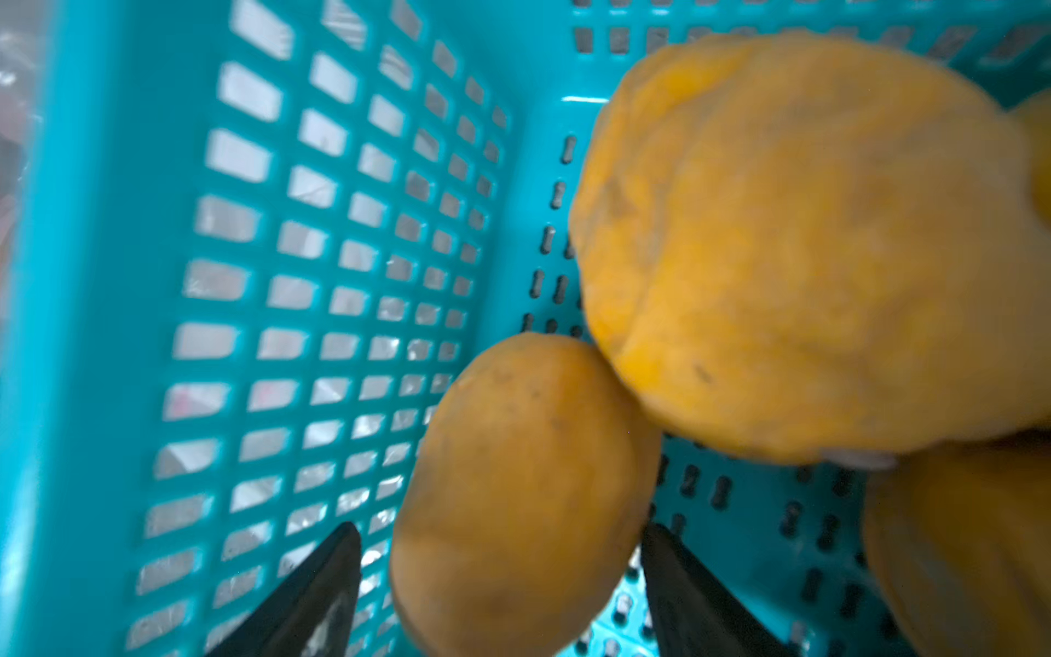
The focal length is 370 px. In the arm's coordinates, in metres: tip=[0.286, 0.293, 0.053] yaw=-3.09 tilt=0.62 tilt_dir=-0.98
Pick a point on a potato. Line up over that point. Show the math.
Potato: pixel (524, 483)
Spot straight below the gripper: (509, 538)
Offset right in the image ≈ 0.009 m
Offset up in the image ≈ 0.019 m
Image right, in the arm's axes = (cos(yaw), sin(yaw)) = (cos(-3.09), sin(-3.09)) = (-0.999, -0.052)
Image up, in the arm's axes = (-sin(yaw), cos(yaw)) = (0.052, -0.999)
Move = offset right · image right + offset up · image up = 0.009 · (-0.999, -0.052) + 0.019 · (0.052, -0.999) = (-0.008, -0.019) m
Target = tip + move = (0.286, 0.293) + (-0.008, -0.019) = (0.278, 0.274) m
Distance to move = √((-0.008)² + (-0.019)²) = 0.021 m
Already lined up (within 0.02 m)? 0.021 ≥ 0.02, so no
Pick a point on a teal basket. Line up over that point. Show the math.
Teal basket: pixel (85, 284)
Spot straight below the gripper: (509, 538)
Offset right in the image ≈ -0.039 m
Offset up in the image ≈ 0.053 m
Image right, in the arm's axes = (cos(yaw), sin(yaw)) = (cos(-3.09), sin(-3.09)) = (-0.999, -0.052)
Image up, in the arm's axes = (-sin(yaw), cos(yaw)) = (0.052, -0.999)
Move = offset right · image right + offset up · image up = -0.039 · (-0.999, -0.052) + 0.053 · (0.052, -0.999) = (0.042, -0.051) m
Target = tip + move = (0.286, 0.293) + (0.042, -0.051) = (0.328, 0.242) m
Distance to move = √(0.042² + (-0.051)²) = 0.066 m
Already lined up (within 0.02 m)? 0.066 ≥ 0.02, so no
